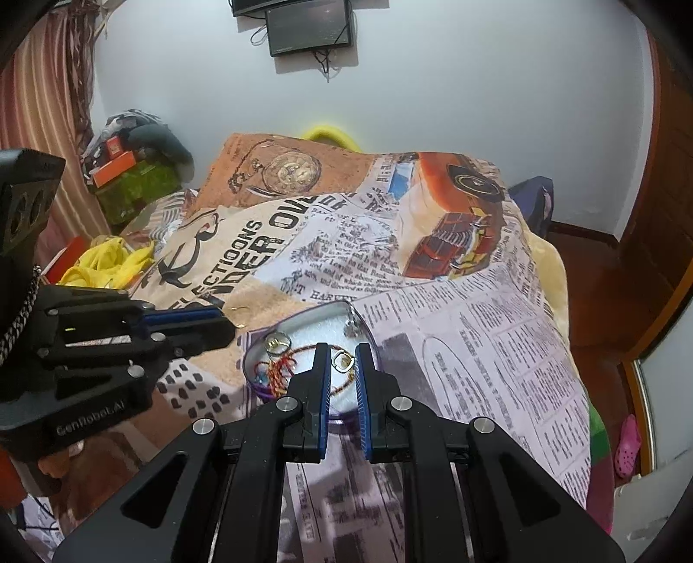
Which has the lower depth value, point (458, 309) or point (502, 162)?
Point (458, 309)

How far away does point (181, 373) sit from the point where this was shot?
204 mm

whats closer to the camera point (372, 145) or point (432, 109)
Point (432, 109)

